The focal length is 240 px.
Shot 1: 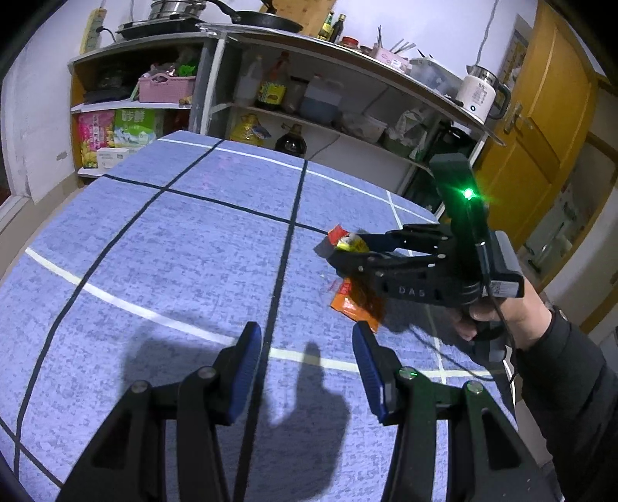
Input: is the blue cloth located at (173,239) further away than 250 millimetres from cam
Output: nope
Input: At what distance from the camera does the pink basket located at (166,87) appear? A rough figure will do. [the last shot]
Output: I'd estimate 522 millimetres.
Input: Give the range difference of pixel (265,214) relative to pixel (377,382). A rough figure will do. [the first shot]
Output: By about 191 millimetres.
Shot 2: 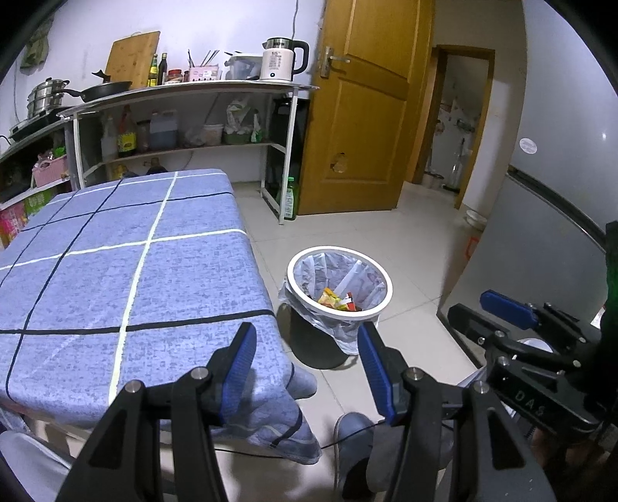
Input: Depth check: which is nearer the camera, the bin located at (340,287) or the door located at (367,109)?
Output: Going with the bin.
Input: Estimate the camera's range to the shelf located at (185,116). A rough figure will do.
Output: 1024 millimetres.
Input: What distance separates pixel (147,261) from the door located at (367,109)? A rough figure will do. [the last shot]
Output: Looks like 1335 millimetres.
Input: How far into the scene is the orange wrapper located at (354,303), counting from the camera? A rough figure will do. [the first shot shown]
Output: The depth is 209 millimetres.
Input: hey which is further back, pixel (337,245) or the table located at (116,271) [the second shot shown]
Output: I'd go with pixel (337,245).
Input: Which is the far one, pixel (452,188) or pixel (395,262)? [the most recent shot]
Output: That's pixel (452,188).
